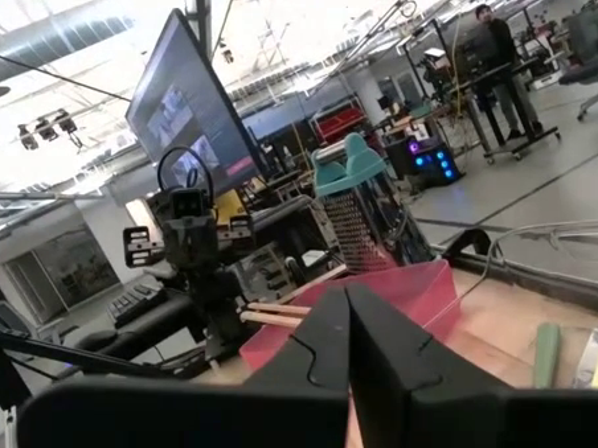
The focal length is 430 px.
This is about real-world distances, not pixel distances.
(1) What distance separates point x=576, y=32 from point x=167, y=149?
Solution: Roughly 17.5 ft
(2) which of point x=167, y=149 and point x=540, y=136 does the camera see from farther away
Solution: Point x=540, y=136
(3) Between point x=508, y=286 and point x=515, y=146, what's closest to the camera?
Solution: Point x=508, y=286
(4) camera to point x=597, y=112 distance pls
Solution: Roughly 15.6 ft
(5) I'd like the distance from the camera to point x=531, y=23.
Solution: Roughly 16.5 ft
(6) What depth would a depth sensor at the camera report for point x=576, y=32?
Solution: Roughly 15.9 ft
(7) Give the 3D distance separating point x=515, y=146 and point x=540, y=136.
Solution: Roughly 1.0 ft
